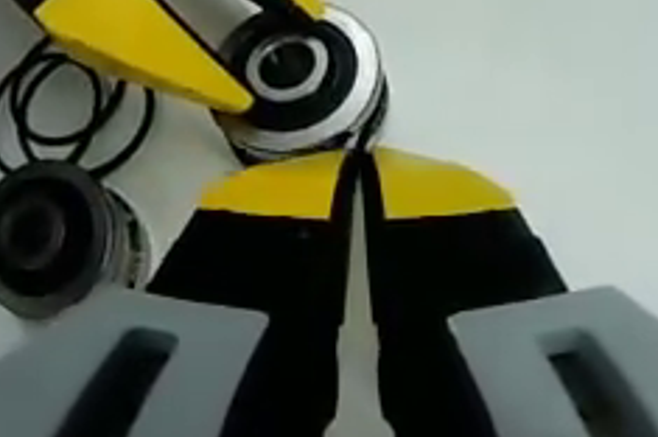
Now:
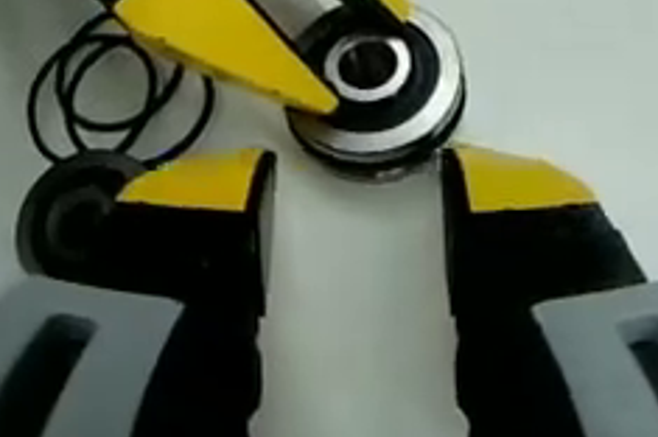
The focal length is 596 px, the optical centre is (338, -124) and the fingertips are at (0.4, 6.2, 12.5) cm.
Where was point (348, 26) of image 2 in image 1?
[269, 30]
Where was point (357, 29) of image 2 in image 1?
[277, 32]
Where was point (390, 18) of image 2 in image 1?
[305, 17]
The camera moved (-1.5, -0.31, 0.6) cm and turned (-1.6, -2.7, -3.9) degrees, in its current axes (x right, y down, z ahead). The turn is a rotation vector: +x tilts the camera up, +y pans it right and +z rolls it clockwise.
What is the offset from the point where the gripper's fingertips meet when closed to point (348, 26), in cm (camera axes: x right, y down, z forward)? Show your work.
Same point in image 1: (269, 30)
Lens distortion: small
With the camera's turn undone = (269, 30) rotated by (1.6, 2.7, 3.9) degrees = (288, 8)
Parallax in x = 288 - 348 = -60 px
Pixels from centre = 288 - 338 = -50 px
Depth = (focal length × move right - pixels from centre × move ahead) / parallax = (596 × (-1.5) - (-50) × 0.6) / (-60) = (-894 - (-30)) / (-60) = -864 / (-60) = 14.4 cm
Right of the camera = (x - centre x) × depth / focal length = (348 - 338) × 14.4 / 596 = 0.2 cm
Down from the camera = (y - centre y) × depth / focal length = (26 - (-124)) × 14.4 / 596 = 3.6 cm
Offset = (right, down, depth) - fingertips = (0.2, 3.6, 14.4) - (0.4, 6.2, 12.5) = (-0.2, -2.6, 1.9) cm
Between the fingers? no
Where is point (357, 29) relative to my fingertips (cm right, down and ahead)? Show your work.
Same point in image 1: (277, 32)
Lens distortion: small
With the camera's turn undone = (277, 32) rotated by (1.6, 2.7, 3.9) degrees = (296, 10)
Parallax in x = 296 - 357 = -61 px
Pixels from centre = 296 - 338 = -42 px
Depth = (focal length × move right - pixels from centre × move ahead) / parallax = (596 × (-1.5) - (-42) × 0.6) / (-61) = (-894 - (-25.2)) / (-61) = -868.8 / (-61) = 14.2 cm
Right of the camera = (x - centre x) × depth / focal length = (357 - 338) × 14.2 / 596 = 0.5 cm
Down from the camera = (y - centre y) × depth / focal length = (29 - (-124)) × 14.2 / 596 = 3.6 cm
Offset = (right, down, depth) - fingertips = (0.5, 3.6, 14.2) - (0.4, 6.2, 12.5) = (0.1, -2.6, 1.7) cm
Between the fingers? no
